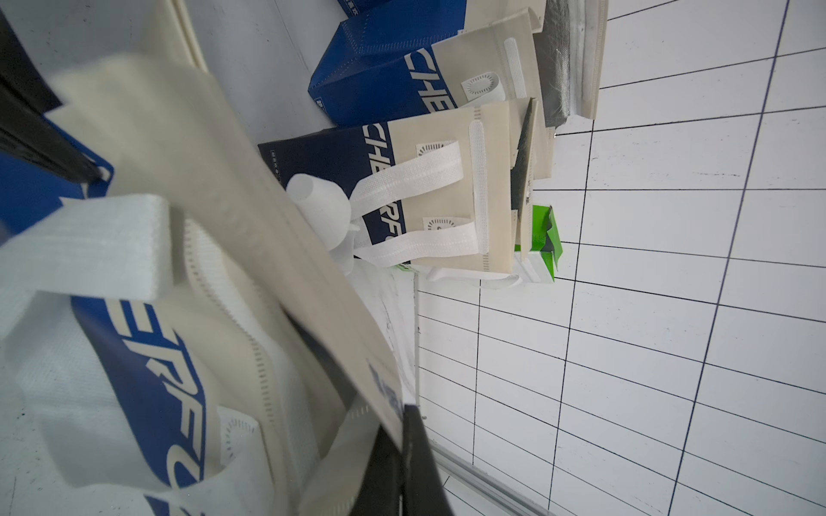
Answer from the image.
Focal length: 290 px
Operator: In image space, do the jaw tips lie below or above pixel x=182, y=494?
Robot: The jaw tips appear above pixel x=182, y=494 in the photo.
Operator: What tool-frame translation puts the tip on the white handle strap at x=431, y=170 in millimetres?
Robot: The fingertips need to go 20 mm right, 47 mm up and 154 mm forward.
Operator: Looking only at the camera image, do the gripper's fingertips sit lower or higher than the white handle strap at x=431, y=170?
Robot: In the camera image, the gripper's fingertips appear lower than the white handle strap at x=431, y=170.
